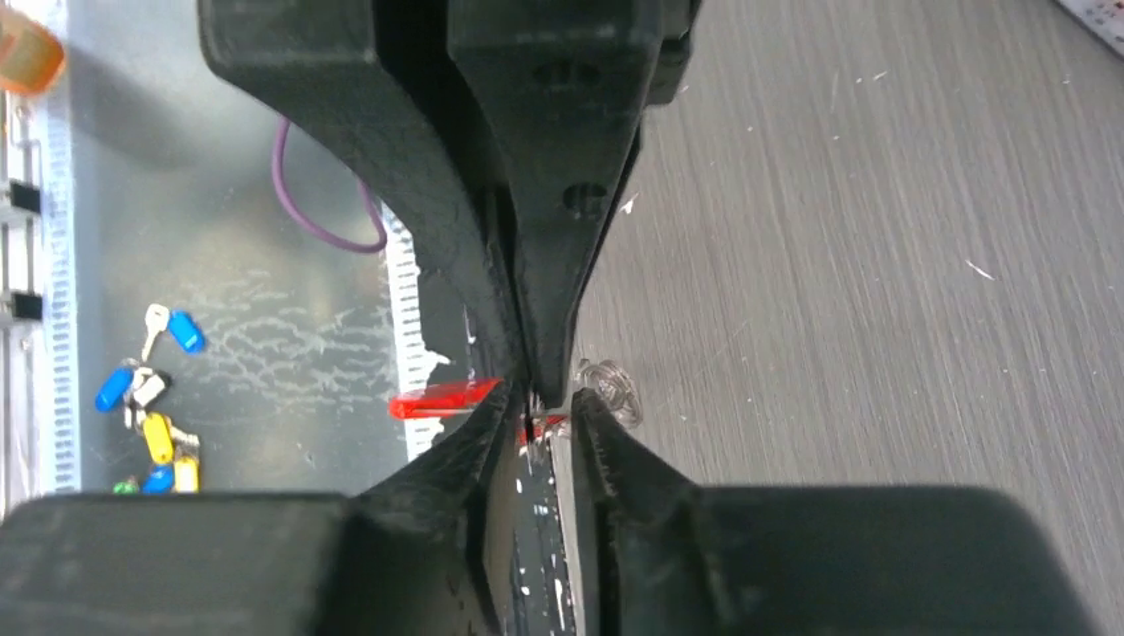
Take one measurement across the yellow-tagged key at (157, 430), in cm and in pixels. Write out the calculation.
True size ~ 4.9 cm
Opposite edges: (155, 412), (161, 463)
Size in pixels = sqrt((161 - 155)**2 + (463 - 412)**2) = 51 px
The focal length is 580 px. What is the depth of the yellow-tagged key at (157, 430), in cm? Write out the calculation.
Distance from the camera = focal length * true size / size in pixels = 580 * 4.9 / 51 = 55.7 cm
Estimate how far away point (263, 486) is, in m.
0.527
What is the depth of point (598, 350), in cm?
50.3
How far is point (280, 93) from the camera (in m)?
0.070
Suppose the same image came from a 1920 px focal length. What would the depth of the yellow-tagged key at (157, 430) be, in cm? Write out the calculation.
Distance from the camera = focal length * true size / size in pixels = 1920 * 4.9 / 51 = 184.5 cm
